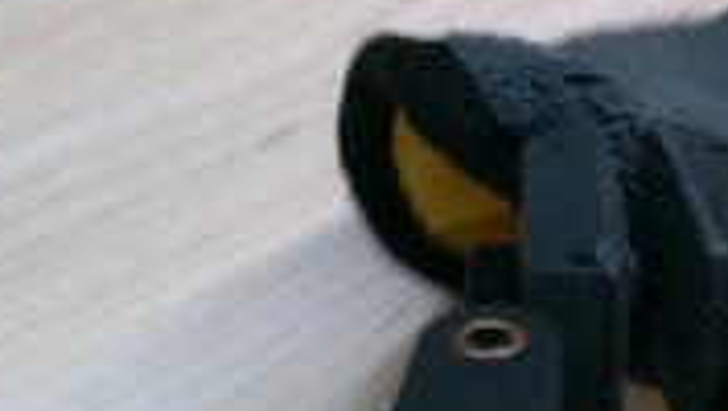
Q: Please report the distance between the lens and the point at 59,330.
A: 7.9 inches
B: 2.2 inches
C: 4.2 inches
A: A
Q: Please report the distance between the lens and the point at 532,265.
A: 1.8 inches
B: 8.5 inches
C: 3.0 inches
D: 5.1 inches
A: C
Q: Please report the distance between the lens and the point at 606,170.
A: 13.9 inches
B: 5.8 inches
C: 3.8 inches
D: 9.0 inches
A: C
